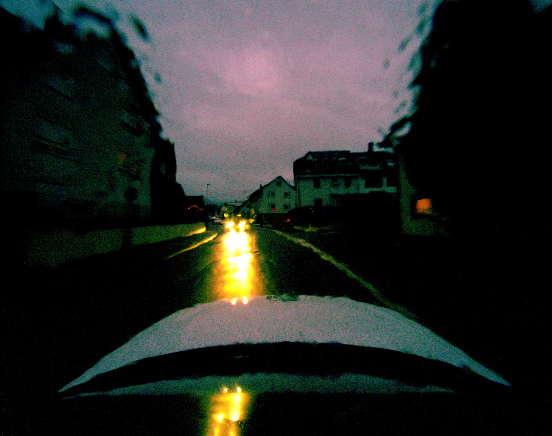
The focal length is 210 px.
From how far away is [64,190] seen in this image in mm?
9836

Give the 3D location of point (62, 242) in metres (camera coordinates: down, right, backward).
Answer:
(0.81, -7.00, -6.66)

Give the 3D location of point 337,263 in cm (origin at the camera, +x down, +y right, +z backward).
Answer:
(150, 190, -675)

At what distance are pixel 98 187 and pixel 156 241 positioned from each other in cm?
416

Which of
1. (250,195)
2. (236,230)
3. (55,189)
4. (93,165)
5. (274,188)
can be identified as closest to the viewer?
(55,189)

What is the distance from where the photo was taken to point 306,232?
18246 mm

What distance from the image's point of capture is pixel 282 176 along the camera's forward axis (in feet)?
165

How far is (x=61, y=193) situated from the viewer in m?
9.76

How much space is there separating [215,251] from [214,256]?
1.66m

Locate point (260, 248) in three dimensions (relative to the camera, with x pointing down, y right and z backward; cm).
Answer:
(157, -97, -1033)

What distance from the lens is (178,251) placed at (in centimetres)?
967

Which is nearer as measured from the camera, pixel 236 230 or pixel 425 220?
pixel 425 220

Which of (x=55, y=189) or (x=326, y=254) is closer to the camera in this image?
(x=326, y=254)

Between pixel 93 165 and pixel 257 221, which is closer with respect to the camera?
pixel 93 165

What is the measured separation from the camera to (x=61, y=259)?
21.7 ft

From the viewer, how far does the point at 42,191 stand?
9.07m

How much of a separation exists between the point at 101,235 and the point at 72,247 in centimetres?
128

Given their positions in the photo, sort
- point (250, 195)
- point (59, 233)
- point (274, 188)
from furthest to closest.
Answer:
point (250, 195)
point (274, 188)
point (59, 233)

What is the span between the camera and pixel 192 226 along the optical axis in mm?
18611

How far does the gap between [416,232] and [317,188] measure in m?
16.5

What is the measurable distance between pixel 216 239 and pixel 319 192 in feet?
51.1

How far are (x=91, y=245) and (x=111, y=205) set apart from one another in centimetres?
555

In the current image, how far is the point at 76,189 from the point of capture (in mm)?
10367
